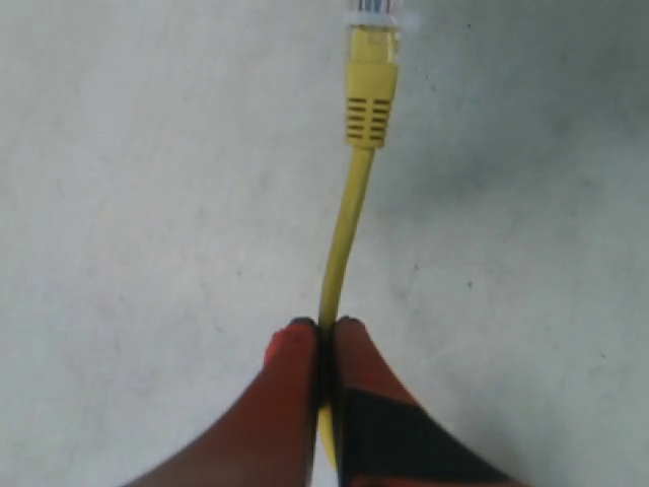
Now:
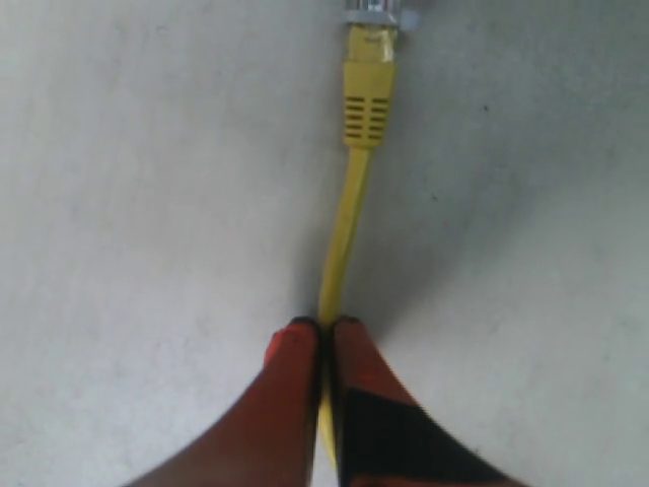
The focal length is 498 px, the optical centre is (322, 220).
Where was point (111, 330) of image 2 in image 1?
[199, 181]
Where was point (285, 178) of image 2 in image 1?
[326, 72]
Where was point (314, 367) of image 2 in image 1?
on the gripper
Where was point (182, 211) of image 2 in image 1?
[254, 96]
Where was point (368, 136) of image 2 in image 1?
moved
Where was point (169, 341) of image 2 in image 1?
[239, 191]
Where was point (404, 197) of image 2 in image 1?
[411, 85]
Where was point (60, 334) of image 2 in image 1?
[164, 183]
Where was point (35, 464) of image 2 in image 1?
[135, 283]
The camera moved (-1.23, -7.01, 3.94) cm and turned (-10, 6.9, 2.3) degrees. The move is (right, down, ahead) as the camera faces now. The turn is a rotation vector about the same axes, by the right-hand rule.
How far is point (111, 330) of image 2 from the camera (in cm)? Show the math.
In image 1: (199, 181)
Lens distortion: small
With the camera's turn undone = (199, 181) rotated by (10, -6.9, -2.3) degrees = (125, 95)
Shift in y = 95 − 330 = -235 px
Pixels from centre = 95 − 220 = -125 px
Depth = (focal length × move down − pixels from centre × move ahead) ÷ shift = (498 × (-7.01) − (-125) × 3.94) ÷ (-235) = (-3490.98 − (-492.5)) ÷ (-235) = -2998.48 ÷ (-235) = 12.8 cm
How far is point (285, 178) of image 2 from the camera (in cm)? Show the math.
In image 1: (326, 72)
Lens distortion: small
With the camera's turn undone = (326, 72) rotated by (10, -6.9, -2.3) degrees = (255, -29)
Shift in y = -29 − 178 = -207 px
Pixels from centre = -29 − 220 = -249 px
Depth = (focal length × move down − pixels from centre × move ahead) ÷ shift = (498 × (-7.01) − (-249) × 3.94) ÷ (-207) = (-3490.98 − (-981.06)) ÷ (-207) = -2509.92 ÷ (-207) = 12.1 cm
